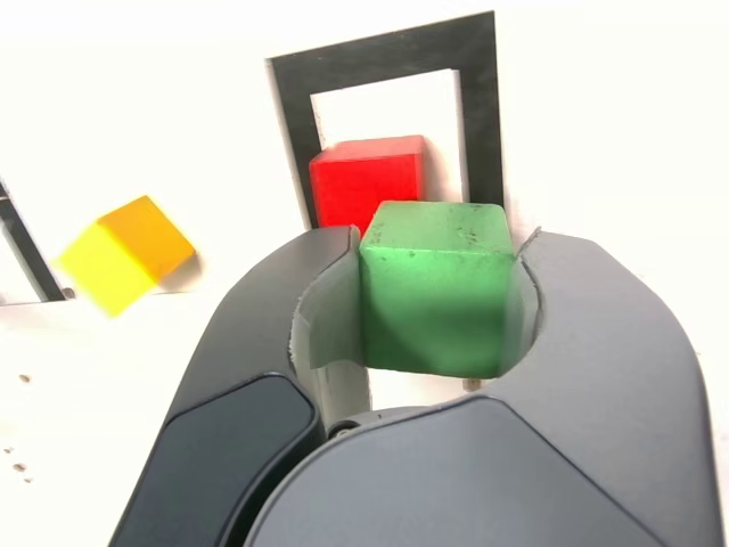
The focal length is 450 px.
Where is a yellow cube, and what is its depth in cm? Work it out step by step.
Position in the image: (132, 247)
Edges: (82, 289), (167, 219)
Size in the image = √((167 − 82)² + (289 − 219)²) = 110 px
Physical size ≈ 5.4 cm
Distance from the camera = focal length × physical size / size in the image = 450 × 5.4 / 110 = 22.1 cm
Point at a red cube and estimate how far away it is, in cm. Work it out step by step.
Position in the image: (358, 176)
Edges: (313, 191), (424, 181)
Size in the image = √((424 − 313)² + (191 − 181)²) = 111 px
Physical size ≈ 4.3 cm
Distance from the camera = focal length × physical size / size in the image = 450 × 4.3 / 111 = 17.4 cm
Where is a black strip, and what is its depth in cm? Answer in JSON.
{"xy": [459, 45], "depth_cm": 17.6}
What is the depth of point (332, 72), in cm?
19.0
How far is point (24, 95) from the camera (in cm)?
22.0
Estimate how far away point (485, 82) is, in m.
0.181
